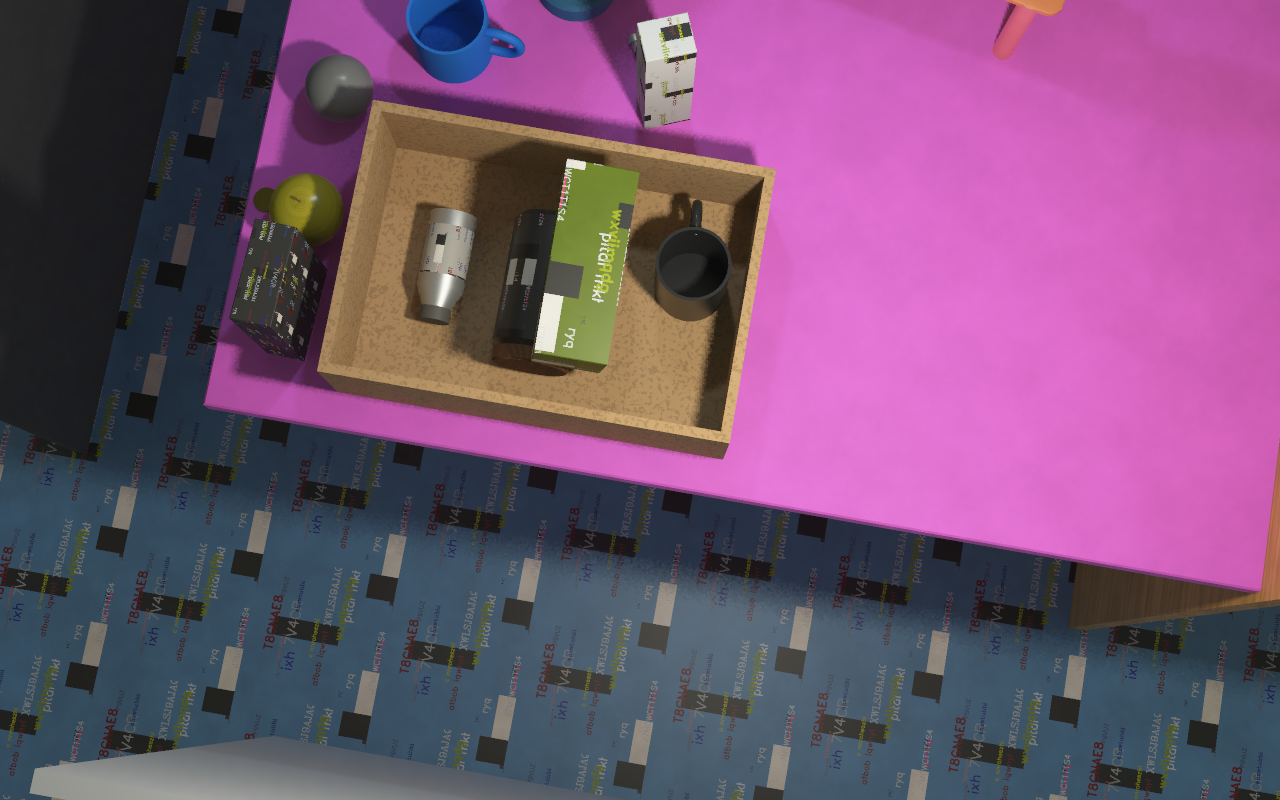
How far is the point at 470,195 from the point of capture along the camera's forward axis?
1816 millimetres

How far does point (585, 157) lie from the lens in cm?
174.0

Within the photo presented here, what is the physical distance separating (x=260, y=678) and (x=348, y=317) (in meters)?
0.946

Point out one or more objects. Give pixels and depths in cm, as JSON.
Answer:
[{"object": "box", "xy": [585, 266], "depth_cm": 162.5}, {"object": "mug", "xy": [456, 38], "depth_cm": 183.9}]

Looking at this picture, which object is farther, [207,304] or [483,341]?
[207,304]

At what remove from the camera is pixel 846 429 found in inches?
70.25

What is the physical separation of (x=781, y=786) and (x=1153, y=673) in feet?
1.754

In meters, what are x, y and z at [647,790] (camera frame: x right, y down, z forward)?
(0.010, 0.530, 2.495)

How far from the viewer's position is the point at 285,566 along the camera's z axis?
2539 mm

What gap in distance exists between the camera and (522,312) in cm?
171.8

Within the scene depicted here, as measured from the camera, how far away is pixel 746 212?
1.814m

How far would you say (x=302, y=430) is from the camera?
2569 millimetres

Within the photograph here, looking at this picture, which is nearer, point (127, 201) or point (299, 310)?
point (299, 310)

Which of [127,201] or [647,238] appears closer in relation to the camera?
[647,238]

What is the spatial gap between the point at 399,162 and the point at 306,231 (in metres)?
0.128

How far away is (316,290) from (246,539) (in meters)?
0.857

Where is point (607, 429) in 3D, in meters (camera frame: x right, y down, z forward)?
(-0.030, 0.027, 1.712)

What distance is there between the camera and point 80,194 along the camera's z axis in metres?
2.352
